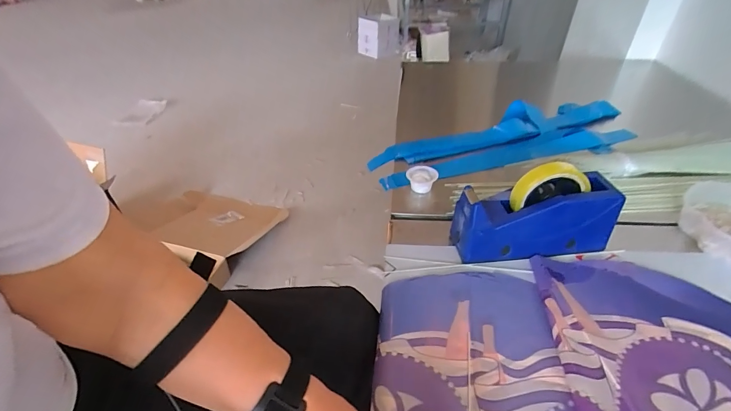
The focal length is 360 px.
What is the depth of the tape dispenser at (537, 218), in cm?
48.2
